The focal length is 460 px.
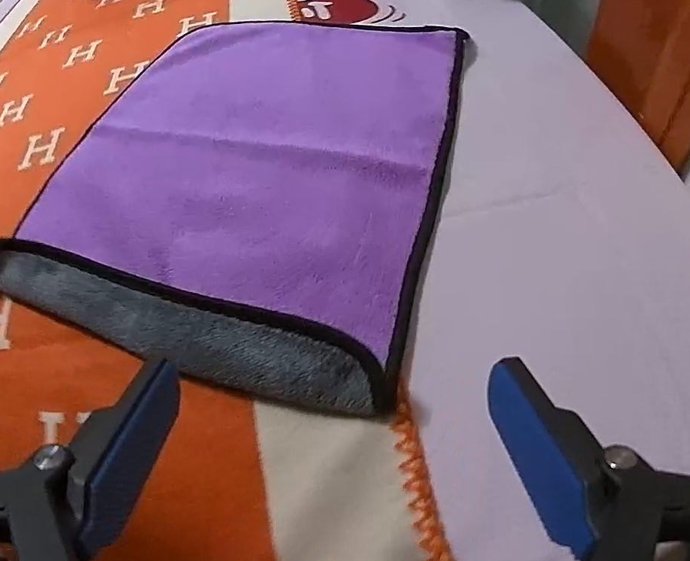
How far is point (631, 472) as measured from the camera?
0.224 feet

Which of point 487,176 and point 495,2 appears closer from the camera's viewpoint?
point 487,176

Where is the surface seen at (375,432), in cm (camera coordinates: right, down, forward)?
(1.5, 7.3, 21.2)

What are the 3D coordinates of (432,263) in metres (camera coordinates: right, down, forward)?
(0.050, -0.009, 0.261)

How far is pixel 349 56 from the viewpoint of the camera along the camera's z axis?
367mm

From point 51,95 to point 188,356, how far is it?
0.372m

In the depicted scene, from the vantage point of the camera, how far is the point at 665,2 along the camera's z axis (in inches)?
9.93

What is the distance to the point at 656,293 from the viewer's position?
240mm

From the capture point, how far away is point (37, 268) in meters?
0.245

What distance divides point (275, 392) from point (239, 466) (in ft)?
0.136

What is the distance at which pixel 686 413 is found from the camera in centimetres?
19.9

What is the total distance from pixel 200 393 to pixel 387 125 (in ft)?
0.721

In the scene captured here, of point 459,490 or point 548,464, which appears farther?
point 459,490

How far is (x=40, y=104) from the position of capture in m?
0.384

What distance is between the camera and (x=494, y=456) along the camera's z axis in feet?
0.664

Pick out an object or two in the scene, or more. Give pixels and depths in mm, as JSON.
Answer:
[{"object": "bench", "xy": [595, 262], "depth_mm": 255}]

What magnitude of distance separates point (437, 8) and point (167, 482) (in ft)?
1.608

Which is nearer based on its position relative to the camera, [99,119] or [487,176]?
[487,176]
